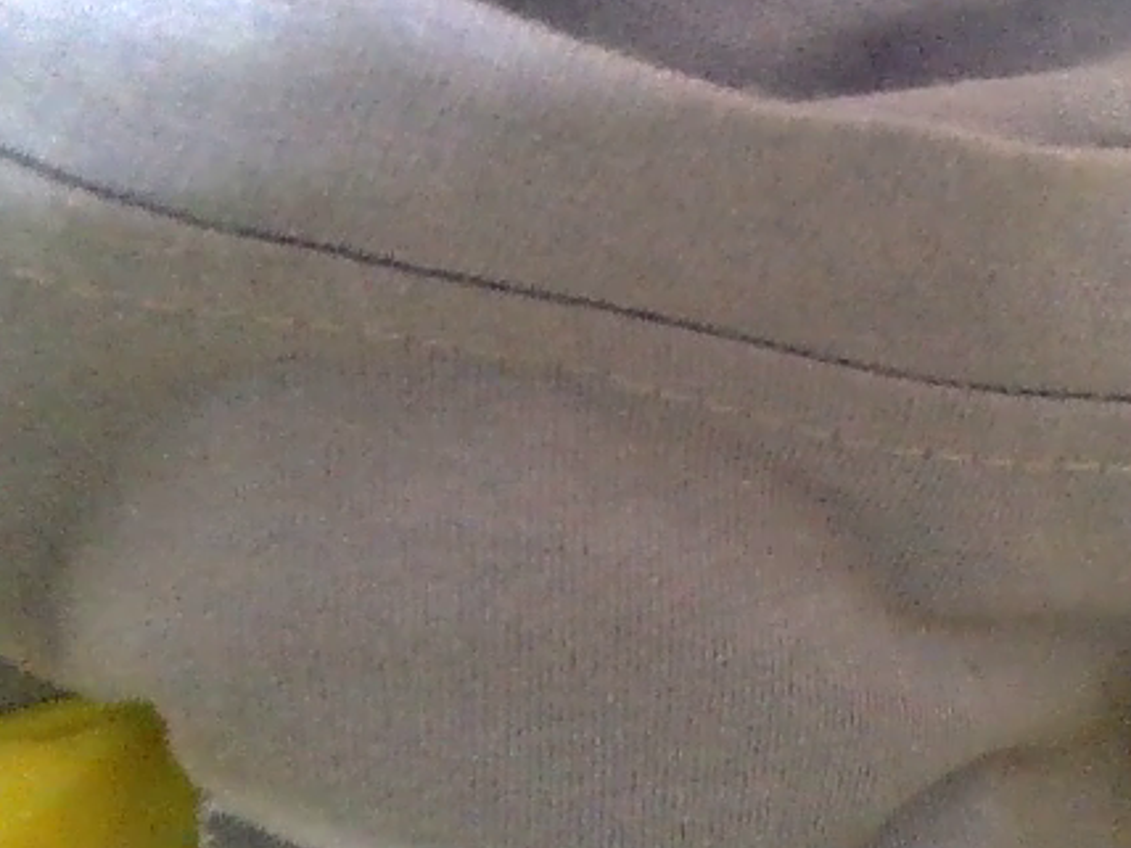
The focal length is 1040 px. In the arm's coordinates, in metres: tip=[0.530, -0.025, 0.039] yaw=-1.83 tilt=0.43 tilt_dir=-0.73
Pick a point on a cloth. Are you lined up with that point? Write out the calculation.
Cloth: at (611, 270)
Going straight down, the gripper lands at: (689, 714)
Error right in the image: about -0.009 m
Error up in the image: about 0.040 m
Image right, in the arm's axes = (cos(yaw), sin(yaw)) = (cos(-1.83), sin(-1.83)) = (-0.256, -0.967)
Image up, in the arm's axes = (-sin(yaw), cos(yaw)) = (0.967, -0.256)
Move = error right * image right + error up * image up = -0.009 * (-0.256, -0.967) + 0.040 * (0.967, -0.256) = (0.041, -0.002) m
Goal = tip + move = (0.530, -0.025) + (0.041, -0.002) = (0.571, -0.027) m
Distance to move = sqrt(0.041^2 + (-0.002)^2) = 0.041 m
Lined up (within 0.02 m)? 0.041 >= 0.02, so no
